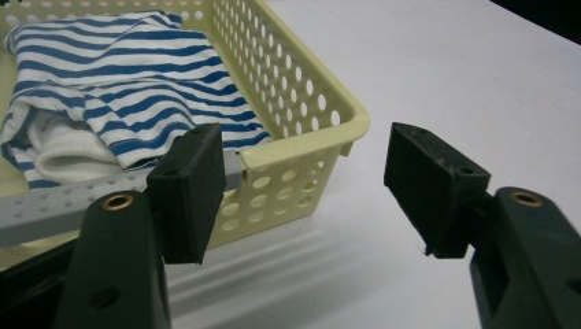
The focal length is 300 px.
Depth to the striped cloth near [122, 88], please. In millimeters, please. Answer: Roughly 206 mm
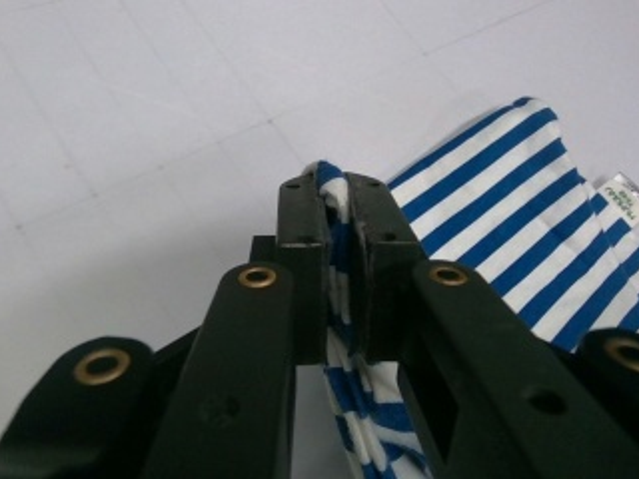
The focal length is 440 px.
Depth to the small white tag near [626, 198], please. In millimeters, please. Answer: Roughly 271 mm
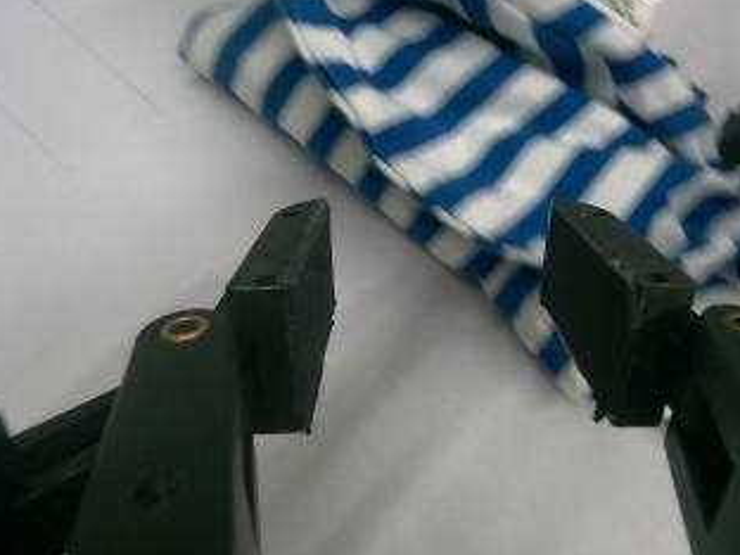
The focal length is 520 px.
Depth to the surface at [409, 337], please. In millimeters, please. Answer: Roughly 143 mm
